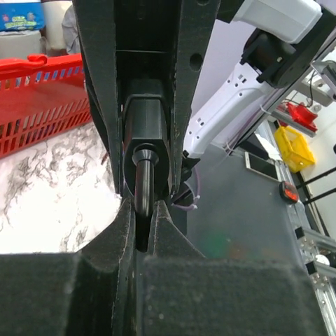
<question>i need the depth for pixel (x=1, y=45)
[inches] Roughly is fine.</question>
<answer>Its depth is about 19 inches.</answer>
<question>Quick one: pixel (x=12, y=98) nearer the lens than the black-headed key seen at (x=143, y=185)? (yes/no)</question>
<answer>No.</answer>
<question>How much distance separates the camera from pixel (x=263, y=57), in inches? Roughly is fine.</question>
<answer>18 inches from the camera.</answer>
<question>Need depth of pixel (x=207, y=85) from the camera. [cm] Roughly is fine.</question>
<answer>Somewhere near 79 centimetres.</answer>
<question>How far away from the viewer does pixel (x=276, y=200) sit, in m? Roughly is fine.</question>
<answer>Depth: 0.90 metres.</answer>
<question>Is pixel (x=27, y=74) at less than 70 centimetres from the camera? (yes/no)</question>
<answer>Yes.</answer>
